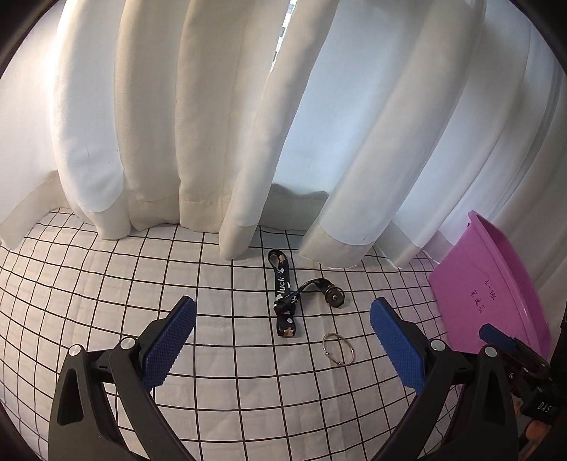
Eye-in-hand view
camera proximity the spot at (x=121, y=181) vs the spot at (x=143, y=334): The spot at (x=143, y=334)
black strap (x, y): (x=282, y=298)
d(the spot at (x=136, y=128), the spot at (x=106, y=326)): 22.9 centimetres
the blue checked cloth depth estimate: Can't see any blue checked cloth
